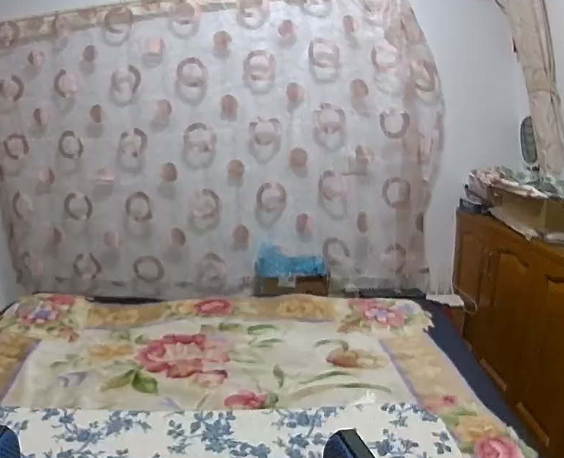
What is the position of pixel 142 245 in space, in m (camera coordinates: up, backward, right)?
(-0.074, -2.135, -0.685)

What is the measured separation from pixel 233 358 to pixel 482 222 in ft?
4.61

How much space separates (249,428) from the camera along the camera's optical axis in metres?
0.41

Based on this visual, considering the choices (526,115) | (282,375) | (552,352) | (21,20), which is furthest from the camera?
(526,115)

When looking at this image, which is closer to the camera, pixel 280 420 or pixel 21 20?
pixel 280 420

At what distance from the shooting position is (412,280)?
220.3cm

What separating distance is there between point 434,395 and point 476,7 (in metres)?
2.02

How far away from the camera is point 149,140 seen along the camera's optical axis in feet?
6.75

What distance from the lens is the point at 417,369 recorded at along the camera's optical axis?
1.09m

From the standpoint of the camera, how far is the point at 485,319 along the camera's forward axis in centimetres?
190.9

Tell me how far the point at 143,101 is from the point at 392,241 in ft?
4.48

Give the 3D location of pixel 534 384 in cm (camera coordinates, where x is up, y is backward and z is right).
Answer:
(-51.2, -142.8, 98.8)

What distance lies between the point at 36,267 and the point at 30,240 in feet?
0.50

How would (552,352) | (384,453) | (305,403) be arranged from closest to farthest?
(384,453) < (305,403) < (552,352)

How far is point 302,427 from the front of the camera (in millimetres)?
416

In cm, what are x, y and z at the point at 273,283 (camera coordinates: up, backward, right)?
(-23.8, -197.4, -3.5)

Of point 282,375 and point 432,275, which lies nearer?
point 282,375

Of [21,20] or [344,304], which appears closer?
[344,304]

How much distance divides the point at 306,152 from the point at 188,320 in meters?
1.08

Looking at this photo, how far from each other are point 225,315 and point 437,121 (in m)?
1.45

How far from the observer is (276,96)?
81.44 inches

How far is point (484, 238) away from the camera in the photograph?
1.94 metres

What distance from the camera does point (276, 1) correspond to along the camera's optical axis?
1.98 meters
